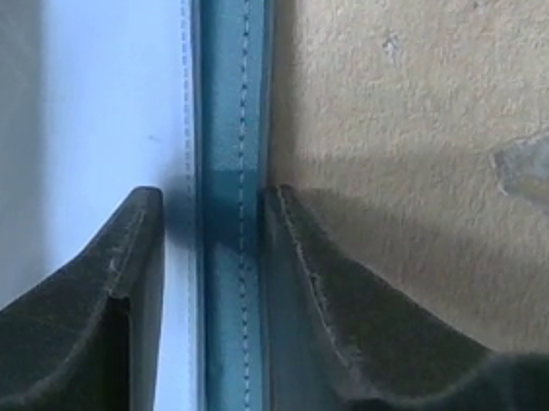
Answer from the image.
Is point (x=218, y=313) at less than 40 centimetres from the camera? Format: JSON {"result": true}
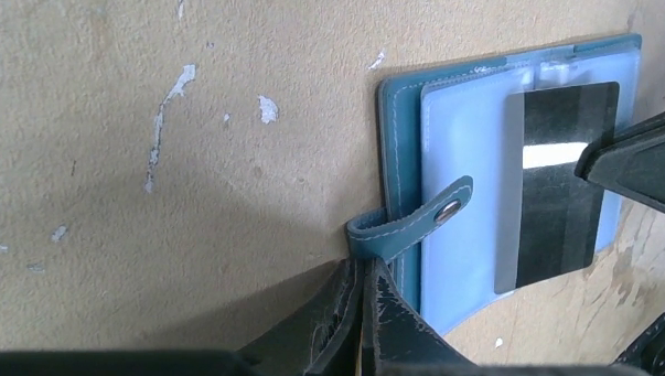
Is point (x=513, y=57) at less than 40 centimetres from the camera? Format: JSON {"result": true}
